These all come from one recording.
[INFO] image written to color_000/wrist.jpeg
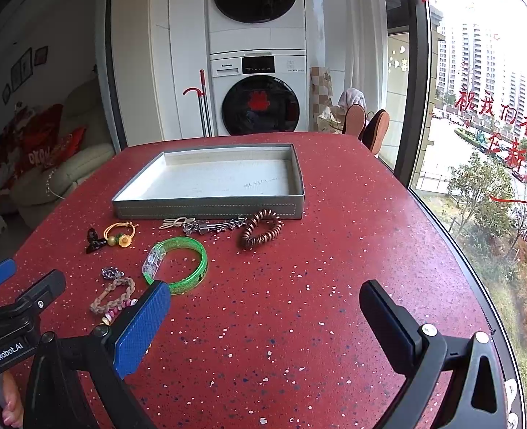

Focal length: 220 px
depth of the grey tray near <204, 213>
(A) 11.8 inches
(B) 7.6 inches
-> A
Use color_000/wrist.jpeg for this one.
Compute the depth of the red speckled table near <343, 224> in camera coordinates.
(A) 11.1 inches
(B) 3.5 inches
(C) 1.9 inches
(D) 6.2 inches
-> A
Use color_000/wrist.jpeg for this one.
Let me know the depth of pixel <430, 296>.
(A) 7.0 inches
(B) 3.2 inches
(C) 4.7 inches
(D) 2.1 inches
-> A
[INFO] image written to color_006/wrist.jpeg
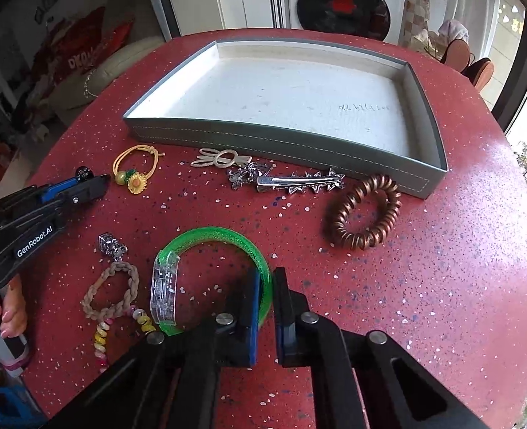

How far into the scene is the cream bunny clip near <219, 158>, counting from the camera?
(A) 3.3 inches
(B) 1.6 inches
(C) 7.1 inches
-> C
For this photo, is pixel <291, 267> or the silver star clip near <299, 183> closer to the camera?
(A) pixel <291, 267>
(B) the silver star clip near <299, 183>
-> A
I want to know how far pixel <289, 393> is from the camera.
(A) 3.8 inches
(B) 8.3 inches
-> A
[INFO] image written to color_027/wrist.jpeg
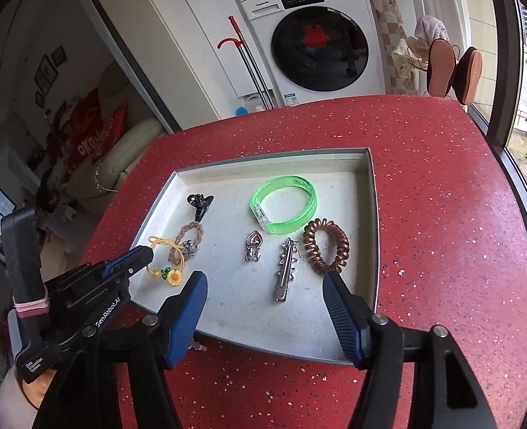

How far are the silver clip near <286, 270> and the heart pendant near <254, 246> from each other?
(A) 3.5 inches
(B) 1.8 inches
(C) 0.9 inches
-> B
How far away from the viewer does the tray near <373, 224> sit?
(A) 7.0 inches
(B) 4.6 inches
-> A
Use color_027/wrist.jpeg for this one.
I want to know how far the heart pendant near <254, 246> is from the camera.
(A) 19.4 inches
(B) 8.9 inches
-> B
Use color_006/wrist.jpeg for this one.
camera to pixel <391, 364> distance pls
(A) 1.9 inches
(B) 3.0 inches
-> A
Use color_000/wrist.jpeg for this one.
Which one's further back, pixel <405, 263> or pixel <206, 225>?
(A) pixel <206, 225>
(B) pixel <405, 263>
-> A
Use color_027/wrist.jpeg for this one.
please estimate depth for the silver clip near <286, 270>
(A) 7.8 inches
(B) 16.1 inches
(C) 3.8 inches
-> A
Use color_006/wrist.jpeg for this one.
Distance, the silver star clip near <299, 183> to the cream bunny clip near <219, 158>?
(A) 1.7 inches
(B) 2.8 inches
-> B
